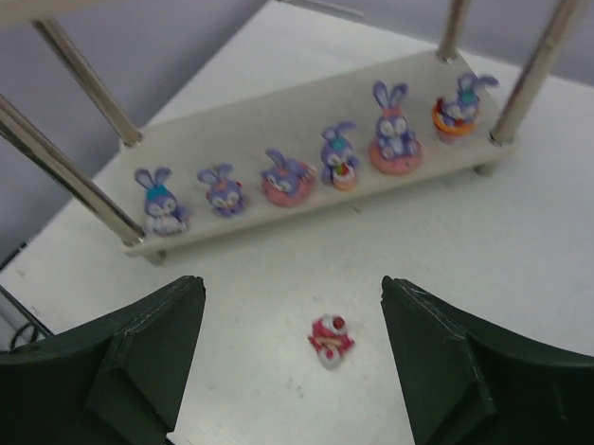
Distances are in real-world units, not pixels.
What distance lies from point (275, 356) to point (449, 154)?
0.313m

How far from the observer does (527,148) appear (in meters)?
0.514

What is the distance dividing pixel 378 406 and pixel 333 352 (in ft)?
0.235

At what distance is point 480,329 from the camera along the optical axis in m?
0.086

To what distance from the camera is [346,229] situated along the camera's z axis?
488 millimetres

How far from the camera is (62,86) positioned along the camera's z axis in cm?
52.5

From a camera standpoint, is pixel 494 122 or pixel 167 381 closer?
pixel 167 381

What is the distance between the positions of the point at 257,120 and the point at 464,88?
26.2 cm

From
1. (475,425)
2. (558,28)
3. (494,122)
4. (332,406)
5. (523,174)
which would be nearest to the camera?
(475,425)

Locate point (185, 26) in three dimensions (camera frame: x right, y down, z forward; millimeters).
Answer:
(-197, -347, 649)

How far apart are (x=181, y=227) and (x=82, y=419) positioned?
38.2 centimetres

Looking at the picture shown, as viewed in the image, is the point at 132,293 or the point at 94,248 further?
the point at 94,248

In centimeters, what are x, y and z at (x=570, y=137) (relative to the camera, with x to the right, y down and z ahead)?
(37.9, -11.7, 51.3)

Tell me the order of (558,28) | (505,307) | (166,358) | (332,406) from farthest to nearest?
1. (505,307)
2. (332,406)
3. (558,28)
4. (166,358)

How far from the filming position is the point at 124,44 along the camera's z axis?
0.574m

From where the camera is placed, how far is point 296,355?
1.382 ft

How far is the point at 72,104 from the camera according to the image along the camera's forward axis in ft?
1.798

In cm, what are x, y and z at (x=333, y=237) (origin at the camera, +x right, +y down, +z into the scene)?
(4.8, 1.9, 48.5)

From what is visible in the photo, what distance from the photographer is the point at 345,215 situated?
19.61 inches

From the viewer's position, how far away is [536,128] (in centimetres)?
52.7

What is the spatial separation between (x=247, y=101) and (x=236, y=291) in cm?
26.6

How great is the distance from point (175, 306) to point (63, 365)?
53mm

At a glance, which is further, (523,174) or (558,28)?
(523,174)
